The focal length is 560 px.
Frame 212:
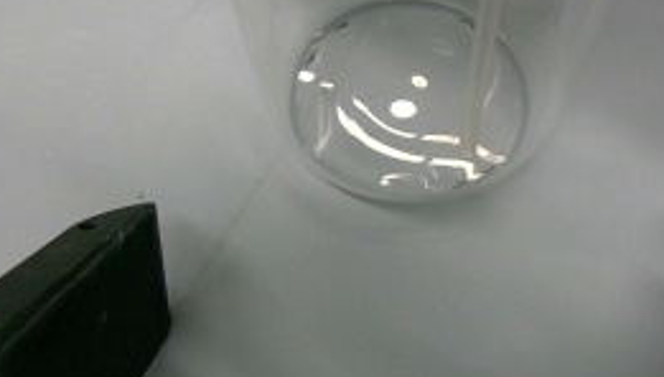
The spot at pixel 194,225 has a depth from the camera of 10.5 cm.
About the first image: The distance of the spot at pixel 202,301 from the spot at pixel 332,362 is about 2.5 cm.
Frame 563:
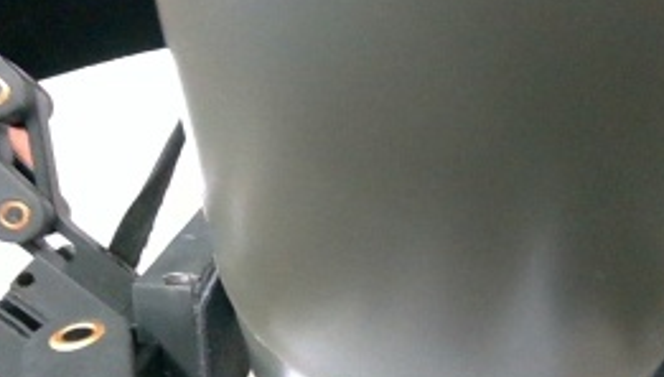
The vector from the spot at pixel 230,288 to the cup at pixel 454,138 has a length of 3.9 cm.
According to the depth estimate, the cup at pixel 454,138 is 4.1 cm from the camera.
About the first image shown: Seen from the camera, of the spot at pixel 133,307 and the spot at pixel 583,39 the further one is the spot at pixel 583,39.
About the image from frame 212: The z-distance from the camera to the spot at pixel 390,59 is 11.9 cm.
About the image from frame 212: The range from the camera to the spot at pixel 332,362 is 9.2 cm.
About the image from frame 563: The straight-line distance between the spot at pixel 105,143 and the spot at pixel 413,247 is 40.0 cm.
